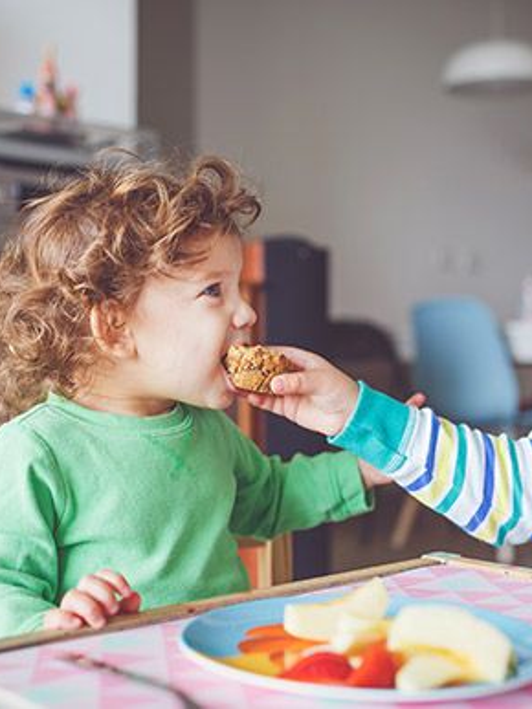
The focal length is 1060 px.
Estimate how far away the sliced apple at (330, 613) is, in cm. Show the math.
Edge pixels: (285, 630), (390, 598)
Real size: about 6.4 cm
Size in pixels = sqrt((390 - 285)^2 + (630 - 598)^2) = 110 px
Distance = focal length * real size / size in pixels = 1060 * 6.4 / 110 = 61.7 cm
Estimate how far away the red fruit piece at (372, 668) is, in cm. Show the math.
Edge pixels: (350, 672), (396, 671)
Real size: about 2.3 cm
Size in pixels = sqrt((396 - 350)^2 + (672 - 671)^2) = 46 px
Distance = focal length * real size / size in pixels = 1060 * 2.3 / 46 = 53.0 cm
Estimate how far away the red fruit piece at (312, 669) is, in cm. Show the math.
Edge pixels: (282, 671), (350, 675)
Real size: about 3.5 cm
Size in pixels = sqrt((350 - 282)^2 + (675 - 671)^2) = 68 px
Distance = focal length * real size / size in pixels = 1060 * 3.5 / 68 = 54.6 cm
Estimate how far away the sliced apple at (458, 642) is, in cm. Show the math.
Edge pixels: (392, 619), (513, 662)
Real size: about 6.7 cm
Size in pixels = sqrt((513 - 392)^2 + (662 - 619)^2) = 128 px
Distance = focal length * real size / size in pixels = 1060 * 6.7 / 128 = 55.5 cm
